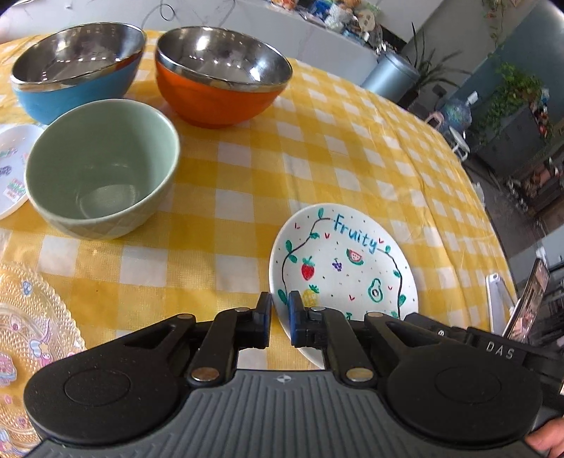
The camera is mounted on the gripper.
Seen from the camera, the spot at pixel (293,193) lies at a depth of 23.3 cm.
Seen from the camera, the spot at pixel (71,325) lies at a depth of 9.7 cm.
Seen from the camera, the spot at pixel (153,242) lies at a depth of 16.0 cm.
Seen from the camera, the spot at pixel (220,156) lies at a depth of 21.9 cm.
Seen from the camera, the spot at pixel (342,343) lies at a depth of 7.5 cm.
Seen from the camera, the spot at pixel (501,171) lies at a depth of 240.3 cm.
